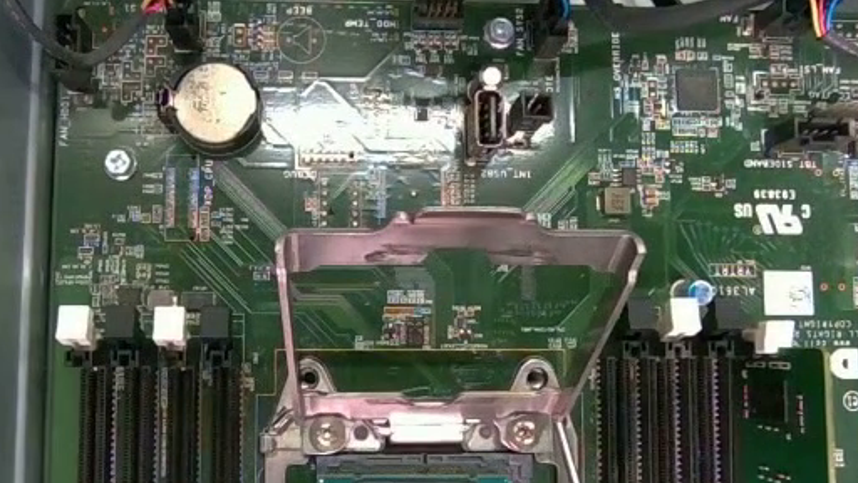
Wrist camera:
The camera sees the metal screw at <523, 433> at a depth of 6.3in.
